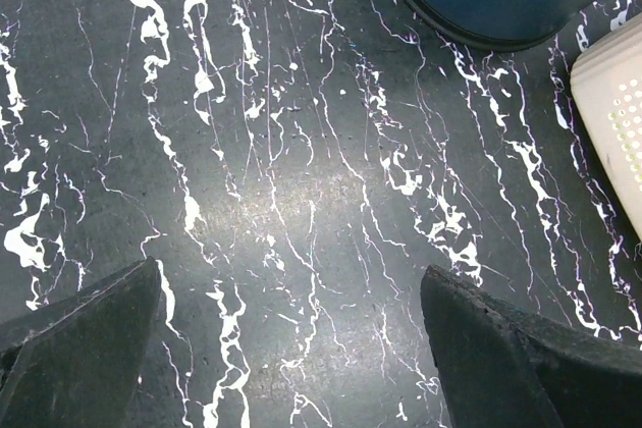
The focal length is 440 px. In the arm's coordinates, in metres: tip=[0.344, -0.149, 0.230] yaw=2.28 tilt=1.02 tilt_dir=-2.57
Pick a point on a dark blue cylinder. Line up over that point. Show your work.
Dark blue cylinder: pixel (497, 7)
Going straight down, the gripper lands at: (234, 272)
Gap right in the image: about 0.207 m
Gap up in the image: about 0.219 m
Image right, in the arm's axes = (cos(yaw), sin(yaw)) = (cos(2.28), sin(2.28)) = (-0.651, 0.759)
Image up, in the arm's axes = (-sin(yaw), cos(yaw)) = (-0.759, -0.651)
Move = gap right * image right + gap up * image up = 0.207 * (-0.651, 0.759) + 0.219 * (-0.759, -0.651) = (-0.301, 0.015) m
Goal = tip + move = (0.344, -0.149) + (-0.301, 0.015) = (0.043, -0.134) m
Distance to move = sqrt((-0.301)^2 + 0.015^2) = 0.301 m
Lined up before the move (within 0.02 m)? 0.301 >= 0.02, so no
